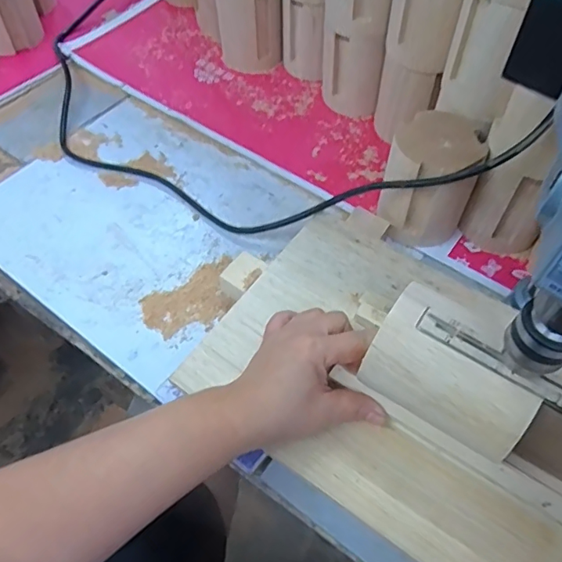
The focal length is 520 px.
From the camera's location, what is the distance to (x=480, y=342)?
31.5 cm

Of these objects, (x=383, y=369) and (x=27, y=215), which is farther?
(x=27, y=215)

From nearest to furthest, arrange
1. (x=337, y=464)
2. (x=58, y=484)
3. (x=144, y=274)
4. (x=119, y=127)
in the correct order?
(x=58, y=484), (x=337, y=464), (x=144, y=274), (x=119, y=127)

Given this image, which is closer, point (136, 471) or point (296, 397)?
point (136, 471)

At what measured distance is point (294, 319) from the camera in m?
0.391

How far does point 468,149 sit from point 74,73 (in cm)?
49.4

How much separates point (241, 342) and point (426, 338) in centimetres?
15.6

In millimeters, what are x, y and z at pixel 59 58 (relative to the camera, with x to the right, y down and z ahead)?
(-288, -289, 675)

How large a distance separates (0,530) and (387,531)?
22.7 centimetres

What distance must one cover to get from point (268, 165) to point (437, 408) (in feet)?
1.134

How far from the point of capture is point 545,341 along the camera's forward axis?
263mm

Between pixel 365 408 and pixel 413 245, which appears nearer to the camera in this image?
pixel 365 408

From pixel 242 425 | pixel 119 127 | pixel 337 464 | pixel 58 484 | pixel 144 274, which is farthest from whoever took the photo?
pixel 119 127

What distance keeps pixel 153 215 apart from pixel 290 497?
30.5cm

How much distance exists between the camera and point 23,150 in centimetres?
57.7

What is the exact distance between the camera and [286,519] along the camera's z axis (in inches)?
39.43

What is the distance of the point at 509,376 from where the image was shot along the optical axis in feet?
0.993

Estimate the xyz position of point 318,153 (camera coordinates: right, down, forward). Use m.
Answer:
(0.042, -0.143, 0.583)

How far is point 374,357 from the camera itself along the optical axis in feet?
1.079

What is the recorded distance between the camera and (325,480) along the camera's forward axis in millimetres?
355

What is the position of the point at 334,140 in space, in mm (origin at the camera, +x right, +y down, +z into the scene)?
(61, -160, 593)

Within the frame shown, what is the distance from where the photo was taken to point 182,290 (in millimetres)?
477

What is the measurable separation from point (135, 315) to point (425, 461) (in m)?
0.269
